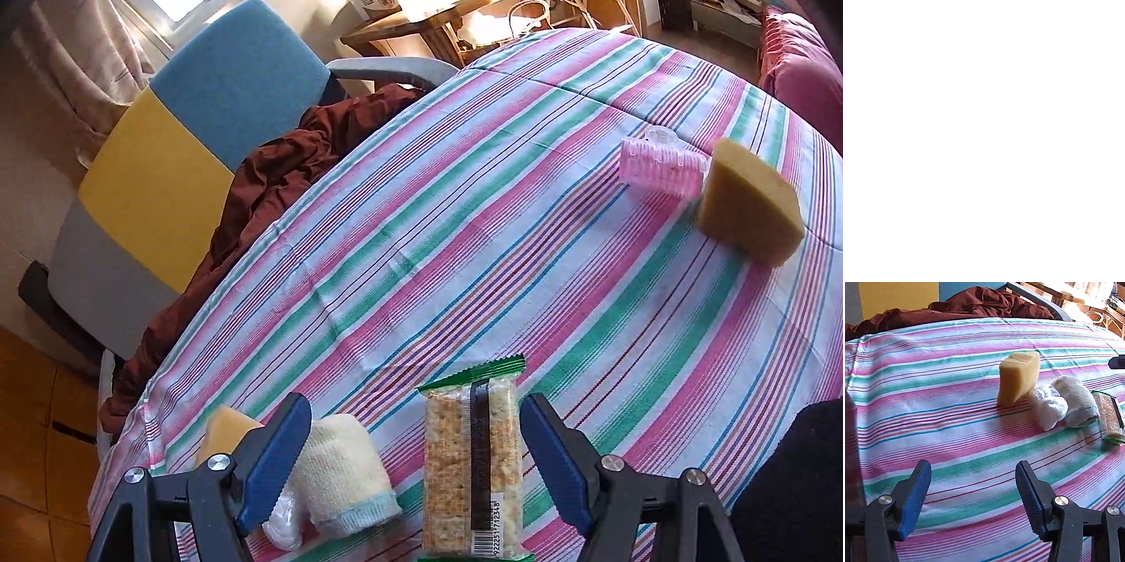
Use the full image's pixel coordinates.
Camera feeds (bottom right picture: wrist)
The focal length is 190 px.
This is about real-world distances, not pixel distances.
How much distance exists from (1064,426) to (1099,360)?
27.3 cm

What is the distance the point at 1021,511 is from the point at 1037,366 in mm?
180

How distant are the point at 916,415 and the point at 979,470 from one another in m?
0.10

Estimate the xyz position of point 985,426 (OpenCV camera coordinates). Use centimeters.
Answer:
(0.0, 0.5, 22.0)

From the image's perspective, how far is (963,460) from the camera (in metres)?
0.19

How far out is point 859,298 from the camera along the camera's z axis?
55.3 centimetres

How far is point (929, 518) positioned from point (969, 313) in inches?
18.70

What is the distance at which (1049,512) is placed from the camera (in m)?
0.07

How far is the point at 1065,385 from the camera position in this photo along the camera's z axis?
0.23 metres

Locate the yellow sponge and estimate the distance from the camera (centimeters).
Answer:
(1017, 377), 20.9 centimeters

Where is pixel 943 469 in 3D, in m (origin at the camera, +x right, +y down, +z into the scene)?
(-0.041, 0.048, 0.181)

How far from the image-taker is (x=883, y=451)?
180mm

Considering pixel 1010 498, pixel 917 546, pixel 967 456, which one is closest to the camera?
pixel 917 546

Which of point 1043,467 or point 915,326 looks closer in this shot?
point 1043,467

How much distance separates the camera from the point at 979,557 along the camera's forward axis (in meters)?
0.13

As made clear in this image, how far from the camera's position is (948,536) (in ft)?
0.46

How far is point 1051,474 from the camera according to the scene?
193 mm

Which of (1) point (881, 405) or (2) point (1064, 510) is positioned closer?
(2) point (1064, 510)
